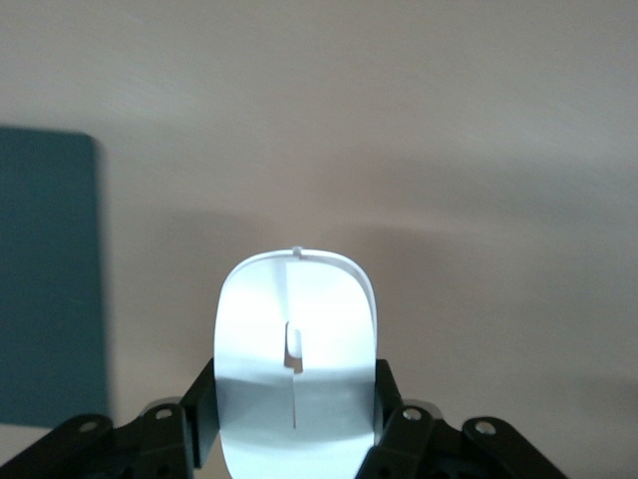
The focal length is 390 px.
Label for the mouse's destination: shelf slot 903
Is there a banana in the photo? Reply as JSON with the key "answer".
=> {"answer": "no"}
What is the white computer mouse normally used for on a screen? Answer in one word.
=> Pointing
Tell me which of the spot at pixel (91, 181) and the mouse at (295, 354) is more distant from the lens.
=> the spot at pixel (91, 181)
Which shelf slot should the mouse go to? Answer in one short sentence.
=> The mouse should go to shelf slot 903.
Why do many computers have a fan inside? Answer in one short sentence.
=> The fan moves air to keep the computer's parts from overheating.
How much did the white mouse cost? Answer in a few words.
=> Can't tell from the photo.
